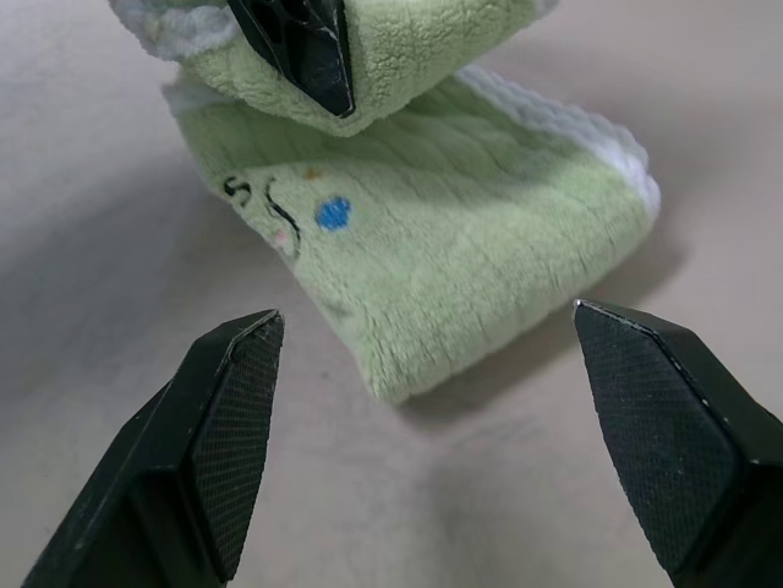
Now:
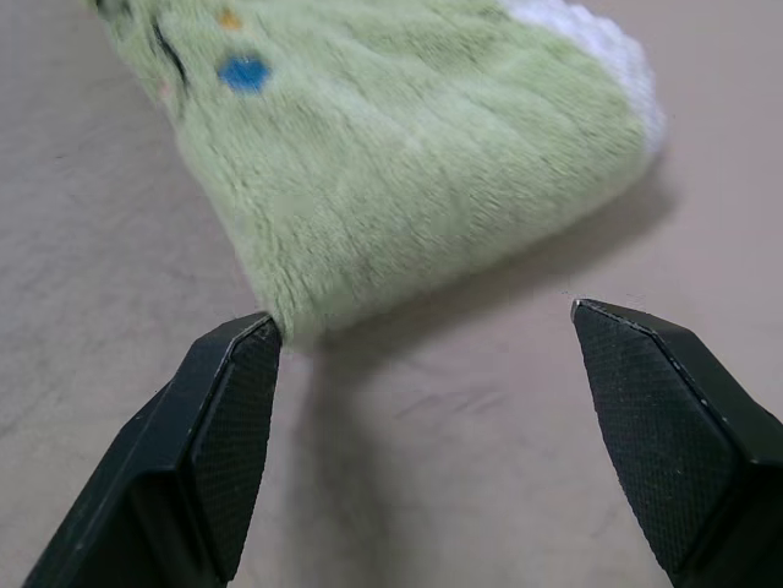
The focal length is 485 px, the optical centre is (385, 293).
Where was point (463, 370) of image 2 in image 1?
[508, 407]
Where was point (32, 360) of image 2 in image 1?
hidden
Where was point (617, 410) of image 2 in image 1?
on the gripper
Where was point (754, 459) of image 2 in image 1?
on the gripper
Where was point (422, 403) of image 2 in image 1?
[477, 434]
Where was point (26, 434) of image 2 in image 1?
hidden
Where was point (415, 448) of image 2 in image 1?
[473, 471]
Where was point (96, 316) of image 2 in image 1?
hidden
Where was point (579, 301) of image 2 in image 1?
on the gripper
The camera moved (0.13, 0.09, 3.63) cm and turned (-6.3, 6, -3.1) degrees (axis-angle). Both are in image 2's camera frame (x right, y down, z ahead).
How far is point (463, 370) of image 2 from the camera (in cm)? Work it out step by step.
Same point in image 1: (508, 407)
Lens distortion: small
Corrected for the turn = (508, 407) rotated by (6.3, -6, 3.1) degrees = (449, 355)
Shift in y = 355 − 370 = -15 px
Pixels from centre = 355 − 293 = 62 px
Depth = (focal length × move down − pixels from centre × move ahead) / shift = (485 × 0.09 − 62 × 3.63) / (-15) = (43.65 − 225.06) / (-15) = -181.41 / (-15) = 12.1 cm
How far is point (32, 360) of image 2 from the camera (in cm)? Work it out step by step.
Same point in image 1: hidden, so can't triangulate
Depth by eye ≈ 12.2 cm
